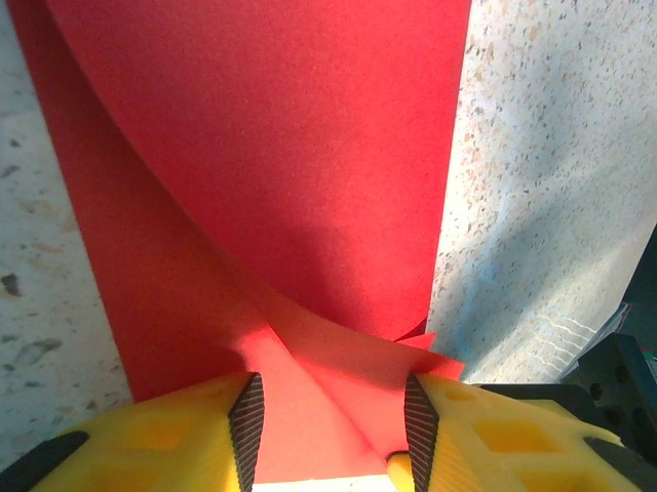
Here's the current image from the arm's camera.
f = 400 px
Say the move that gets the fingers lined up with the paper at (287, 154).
Left 9 millimeters; up 53 millimeters

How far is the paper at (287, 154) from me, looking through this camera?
78 millimeters

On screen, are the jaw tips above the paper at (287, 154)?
No

